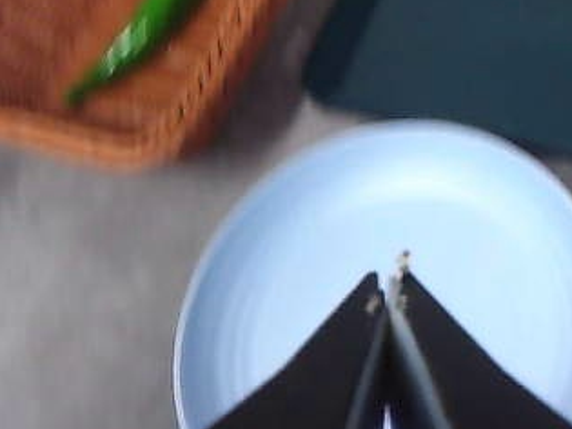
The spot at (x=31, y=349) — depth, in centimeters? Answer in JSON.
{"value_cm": 46.8}
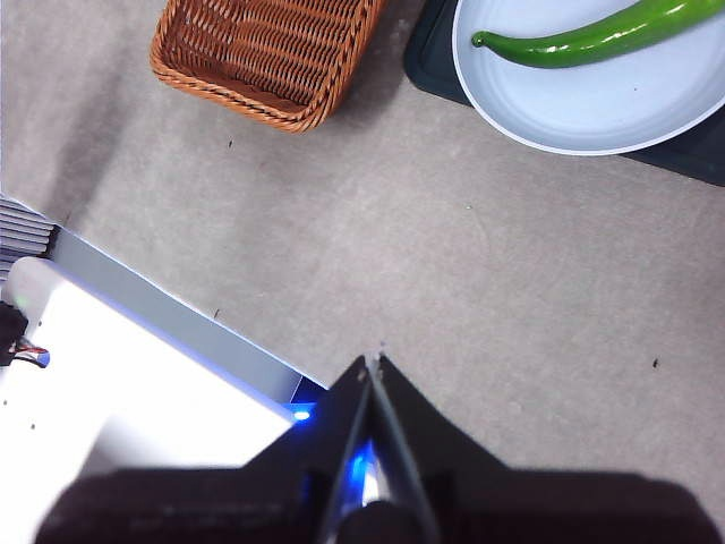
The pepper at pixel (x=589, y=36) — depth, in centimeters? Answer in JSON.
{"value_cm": 34.2}
